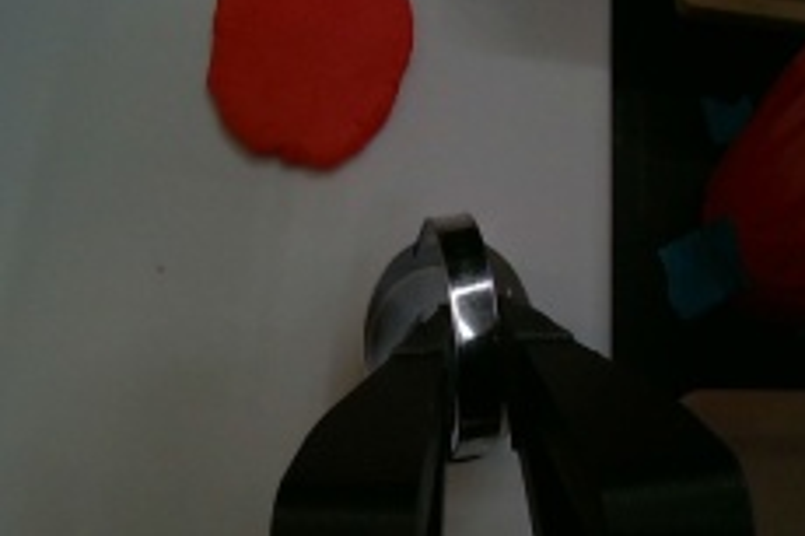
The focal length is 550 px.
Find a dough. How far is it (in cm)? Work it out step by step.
Location: (309, 43)
Edge pixels: (216, 22), (401, 77)
Apparent span = sqrt((401 - 216)^2 + (77 - 22)^2) = 193 px
True span ≈ 7.7 cm
Distance = focal length * true span / apparent span = 550 * 7.7 / 193 = 21.9 cm
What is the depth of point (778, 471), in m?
0.22
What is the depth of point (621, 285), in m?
0.23
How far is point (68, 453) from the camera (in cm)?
19.8
